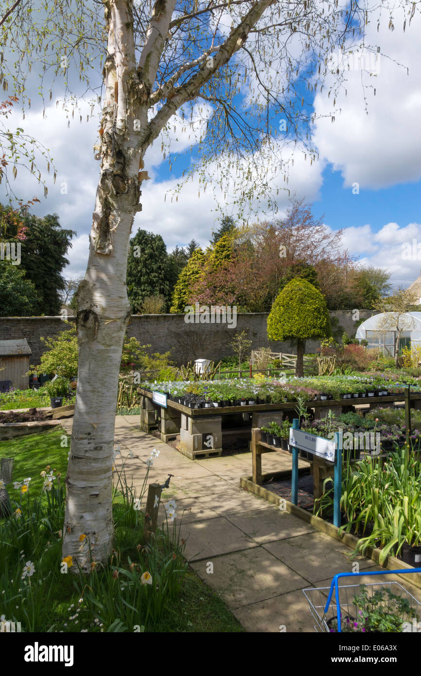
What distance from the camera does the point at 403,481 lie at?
11.7 ft

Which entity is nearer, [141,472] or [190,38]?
[190,38]

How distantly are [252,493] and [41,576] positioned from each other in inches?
108

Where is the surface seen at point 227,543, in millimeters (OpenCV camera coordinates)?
(149, 1775, 3523)

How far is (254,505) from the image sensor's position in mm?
4398

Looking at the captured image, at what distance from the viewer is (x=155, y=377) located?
32.8 ft

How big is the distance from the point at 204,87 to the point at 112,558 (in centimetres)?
475

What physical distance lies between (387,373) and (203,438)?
6845mm

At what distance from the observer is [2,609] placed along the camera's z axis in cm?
217

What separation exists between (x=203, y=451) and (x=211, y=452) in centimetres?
14

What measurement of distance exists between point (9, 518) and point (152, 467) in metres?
2.66

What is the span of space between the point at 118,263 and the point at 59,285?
24.6 meters

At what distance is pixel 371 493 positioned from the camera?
11.4 ft

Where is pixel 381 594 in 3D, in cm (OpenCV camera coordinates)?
(97, 145, 231)

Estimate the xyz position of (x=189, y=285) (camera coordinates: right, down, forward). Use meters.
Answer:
(-1.33, -3.27, 25.61)

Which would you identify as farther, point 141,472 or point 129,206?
point 141,472

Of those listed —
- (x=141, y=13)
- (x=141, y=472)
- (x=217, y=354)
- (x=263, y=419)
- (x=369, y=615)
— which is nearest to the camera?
(x=369, y=615)

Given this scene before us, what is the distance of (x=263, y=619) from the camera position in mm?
2504

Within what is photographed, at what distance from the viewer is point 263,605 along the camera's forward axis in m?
2.65

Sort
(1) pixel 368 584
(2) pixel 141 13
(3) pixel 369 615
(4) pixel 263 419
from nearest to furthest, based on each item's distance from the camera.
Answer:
1. (3) pixel 369 615
2. (1) pixel 368 584
3. (2) pixel 141 13
4. (4) pixel 263 419

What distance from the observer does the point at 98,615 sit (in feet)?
7.32

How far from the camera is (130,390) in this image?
10.6 metres

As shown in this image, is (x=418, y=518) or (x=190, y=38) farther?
(x=190, y=38)
